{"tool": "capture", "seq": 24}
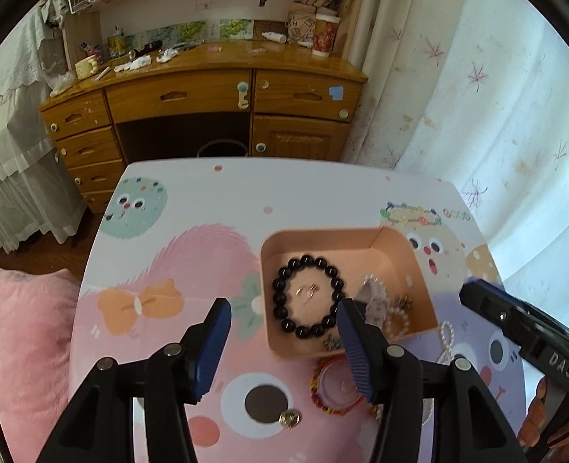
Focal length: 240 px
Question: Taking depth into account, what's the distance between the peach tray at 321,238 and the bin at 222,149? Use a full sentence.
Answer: The vector from the peach tray at 321,238 to the bin at 222,149 has a length of 0.986 m.

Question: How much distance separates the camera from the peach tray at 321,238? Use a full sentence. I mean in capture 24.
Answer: The distance between the lens and the peach tray at 321,238 is 0.267 m.

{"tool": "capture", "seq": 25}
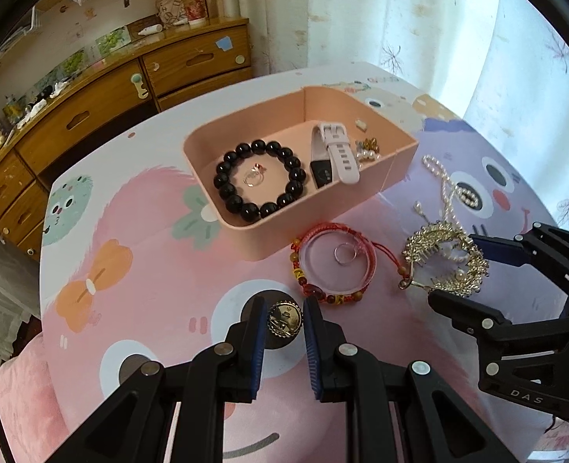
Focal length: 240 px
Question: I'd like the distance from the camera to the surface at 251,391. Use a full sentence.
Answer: The camera is separated from the surface at 251,391 by 0.064 m.

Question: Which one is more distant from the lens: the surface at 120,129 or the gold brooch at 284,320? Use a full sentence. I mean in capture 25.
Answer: Comparing the surface at 120,129 with the gold brooch at 284,320, the object at greater depth is the surface at 120,129.

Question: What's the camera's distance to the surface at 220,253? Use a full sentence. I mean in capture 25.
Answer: The camera sees the surface at 220,253 at a depth of 0.181 m.

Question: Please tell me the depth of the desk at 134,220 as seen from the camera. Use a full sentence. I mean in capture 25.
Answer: The picture puts the desk at 134,220 at a depth of 0.201 m.

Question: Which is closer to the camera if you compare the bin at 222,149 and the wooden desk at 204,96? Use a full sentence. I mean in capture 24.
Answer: Between the bin at 222,149 and the wooden desk at 204,96, the lens is nearest to the wooden desk.

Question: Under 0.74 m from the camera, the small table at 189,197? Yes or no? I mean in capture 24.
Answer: yes

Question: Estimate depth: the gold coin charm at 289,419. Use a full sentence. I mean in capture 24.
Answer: The camera sees the gold coin charm at 289,419 at a depth of 0.176 m.

